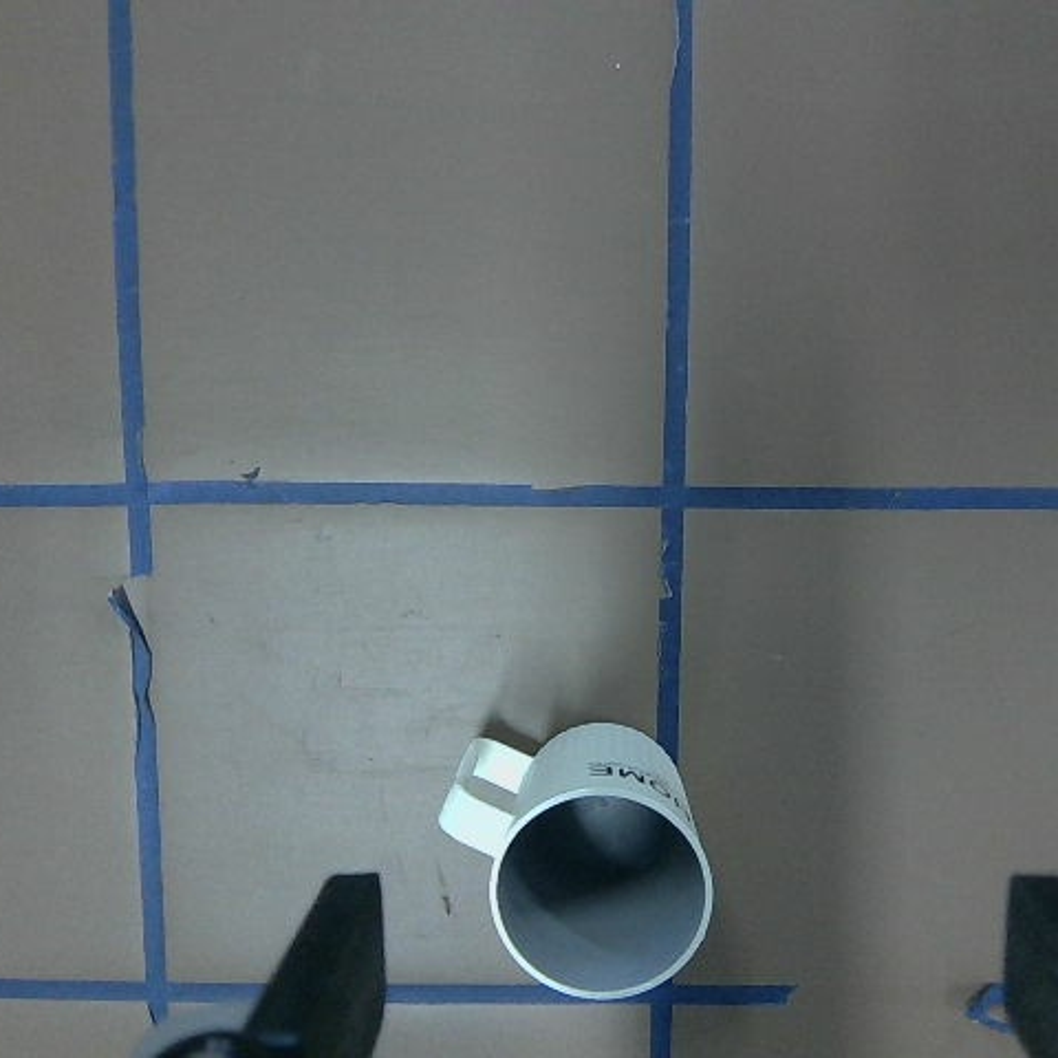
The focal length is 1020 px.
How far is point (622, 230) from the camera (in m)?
0.445
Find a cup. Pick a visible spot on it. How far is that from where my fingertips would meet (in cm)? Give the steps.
Where the fingertips would meet: pixel (686, 898), depth ≈ 16.0 cm
Cup: pixel (585, 825), depth ≈ 47.1 cm
Ahead = object depth - fingertip depth = 47.1 - 16.0 = 31.1 cm
Right of the fingertips ≈ -2.4 cm
Down from the fingertips ≈ 7.9 cm
Straight-line distance = sqrt(ahead^2 + right^2 + down^2) = sqrt(31.1^2 + (-2.4)^2 + 7.9^2) = 32.2 cm
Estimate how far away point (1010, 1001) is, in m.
0.145
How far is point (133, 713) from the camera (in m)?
0.467
